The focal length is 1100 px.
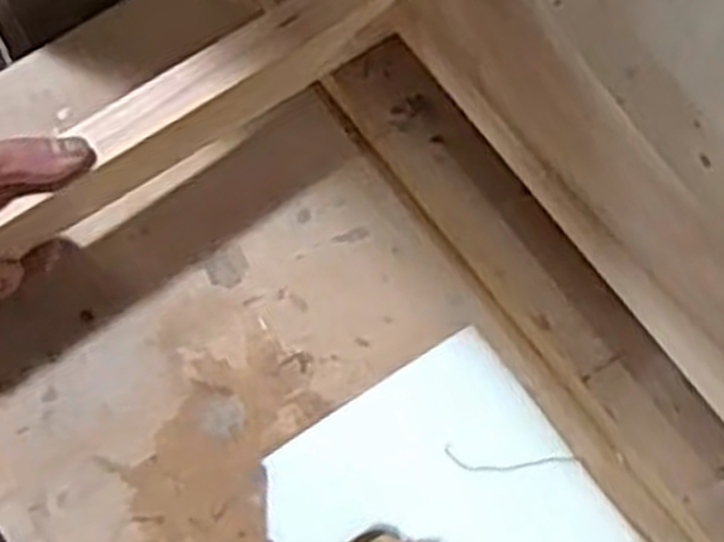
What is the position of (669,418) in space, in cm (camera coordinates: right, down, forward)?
(17.7, 8.5, 64.2)

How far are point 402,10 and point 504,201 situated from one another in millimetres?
134

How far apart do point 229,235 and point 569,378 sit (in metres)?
0.23

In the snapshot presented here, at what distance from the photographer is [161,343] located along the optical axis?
67.9cm

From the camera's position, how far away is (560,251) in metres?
0.68

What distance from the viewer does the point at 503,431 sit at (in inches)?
25.79

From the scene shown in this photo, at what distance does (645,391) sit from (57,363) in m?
0.35

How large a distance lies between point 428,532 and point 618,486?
4.61 inches

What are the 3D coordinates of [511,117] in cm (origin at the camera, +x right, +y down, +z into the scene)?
(8.8, -9.0, 65.4)

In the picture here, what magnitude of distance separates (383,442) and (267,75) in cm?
22.8

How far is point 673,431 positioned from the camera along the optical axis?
64.2 centimetres

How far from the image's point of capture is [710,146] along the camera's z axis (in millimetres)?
712

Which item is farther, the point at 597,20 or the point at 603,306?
the point at 597,20

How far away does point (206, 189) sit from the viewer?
71.6 cm

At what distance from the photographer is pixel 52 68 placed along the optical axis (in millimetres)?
746

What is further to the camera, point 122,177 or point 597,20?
point 597,20

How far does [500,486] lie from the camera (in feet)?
2.10

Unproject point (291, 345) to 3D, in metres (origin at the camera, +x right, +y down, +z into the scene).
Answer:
(-0.044, 0.046, 0.683)

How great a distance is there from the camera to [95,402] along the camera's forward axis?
663 millimetres

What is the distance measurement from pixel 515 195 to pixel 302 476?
0.715ft
